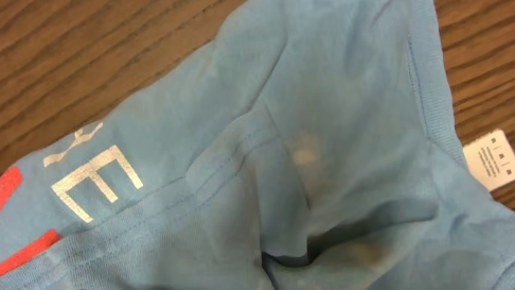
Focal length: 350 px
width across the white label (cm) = 2
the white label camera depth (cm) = 17
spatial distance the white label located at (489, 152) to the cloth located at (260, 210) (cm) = 12
